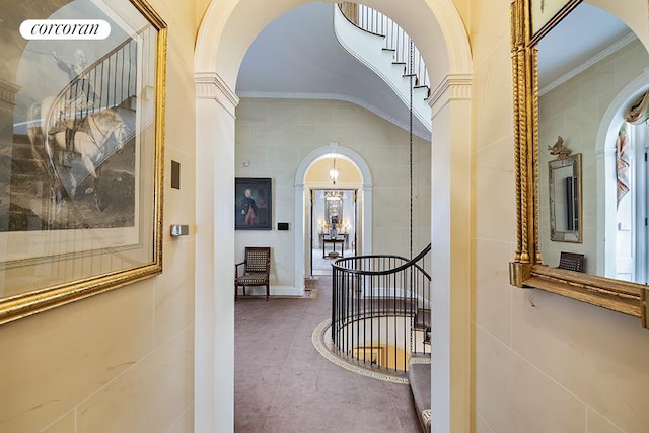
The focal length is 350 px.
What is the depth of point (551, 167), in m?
1.279
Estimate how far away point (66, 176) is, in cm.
117.3
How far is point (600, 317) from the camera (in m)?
1.173
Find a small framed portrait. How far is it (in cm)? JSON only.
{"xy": [253, 204], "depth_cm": 462.0}
